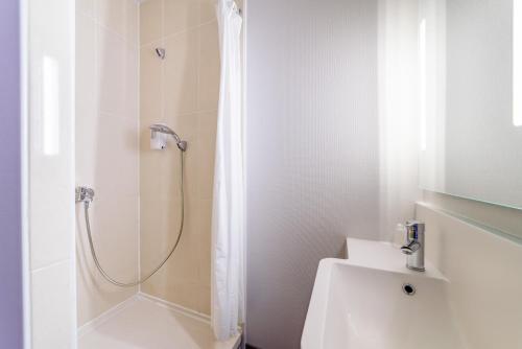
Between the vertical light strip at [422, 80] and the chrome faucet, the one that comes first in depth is the chrome faucet.
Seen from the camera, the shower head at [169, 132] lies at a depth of 116.1 cm.
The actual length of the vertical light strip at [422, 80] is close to 47.3 cm.
